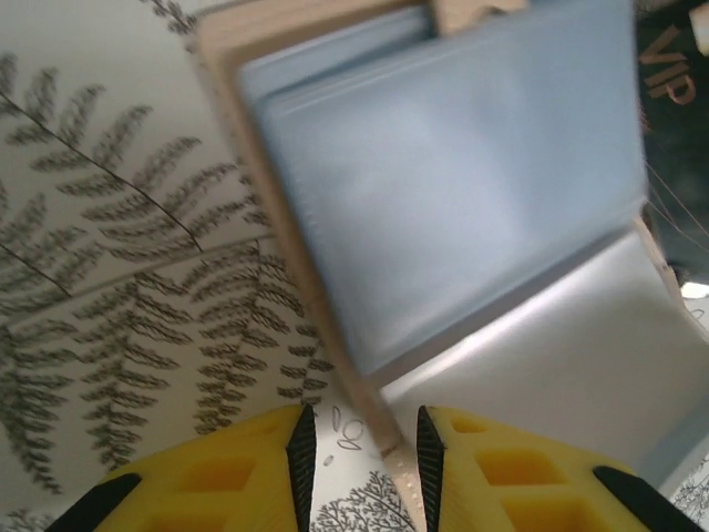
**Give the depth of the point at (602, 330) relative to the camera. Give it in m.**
Approx. 0.119 m

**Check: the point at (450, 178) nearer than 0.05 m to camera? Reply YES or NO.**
NO

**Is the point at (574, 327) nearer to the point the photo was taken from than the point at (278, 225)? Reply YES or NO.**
NO

